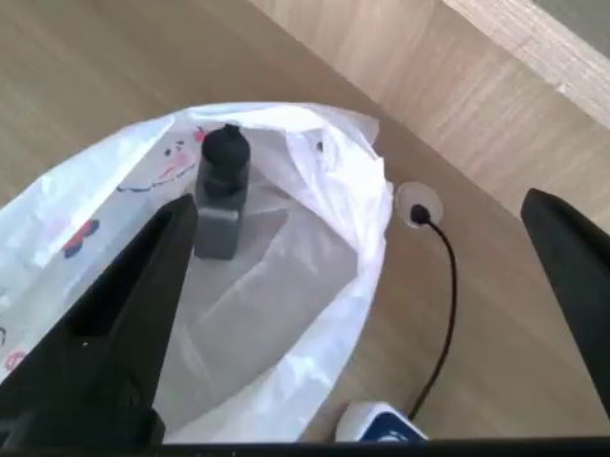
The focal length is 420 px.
The surface at (380, 325) — depth, in millimeters? A rough figure will do. Tell me briefly.
357 mm or so.
I'd like the distance from the camera to the surface at (552, 314). Measure in millimeters. A rough figure will do. Answer in a sentence.
It's about 395 mm away.
Say which is more distant from the camera: the surface at (557, 236) or the surface at (95, 188). Answer in a sentence.
My answer is the surface at (95, 188).
camera to the surface at (540, 288) distance pls
Measure in millimeters. A rough figure will do. Answer in a sentence.
It's roughly 403 mm from the lens.
